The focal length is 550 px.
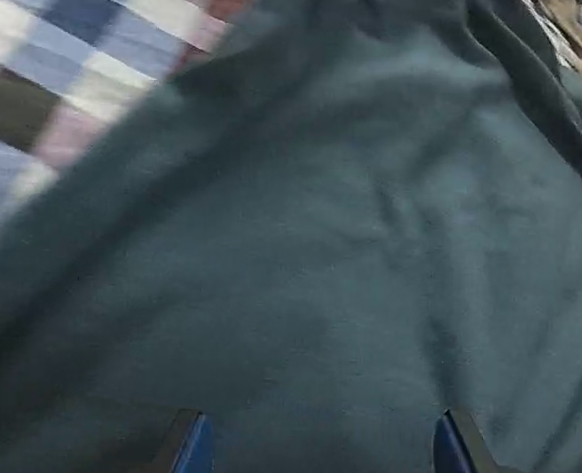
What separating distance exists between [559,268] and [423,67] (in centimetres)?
11.1

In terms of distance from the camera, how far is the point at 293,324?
0.155 m

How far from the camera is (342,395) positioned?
0.153 metres

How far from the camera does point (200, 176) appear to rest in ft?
0.520

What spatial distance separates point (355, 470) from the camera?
0.147m

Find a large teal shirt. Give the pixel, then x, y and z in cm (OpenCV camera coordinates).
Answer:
(346, 237), at (1.8, 0.0, 17.8)

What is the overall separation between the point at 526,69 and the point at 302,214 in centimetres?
19.8

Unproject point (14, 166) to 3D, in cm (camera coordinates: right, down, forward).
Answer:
(-7.4, -2.0, 13.2)

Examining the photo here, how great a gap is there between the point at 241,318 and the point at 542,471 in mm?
123

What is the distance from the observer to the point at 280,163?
0.177m

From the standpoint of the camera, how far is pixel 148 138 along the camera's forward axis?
0.143 m

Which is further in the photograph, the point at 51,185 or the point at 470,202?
the point at 470,202

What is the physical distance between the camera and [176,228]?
14.9 cm

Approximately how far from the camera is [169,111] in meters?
0.147

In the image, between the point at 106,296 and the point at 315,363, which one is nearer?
the point at 106,296

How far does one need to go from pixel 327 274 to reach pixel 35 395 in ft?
0.304

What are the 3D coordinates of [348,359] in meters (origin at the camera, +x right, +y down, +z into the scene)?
(0.017, 0.036, 0.158)
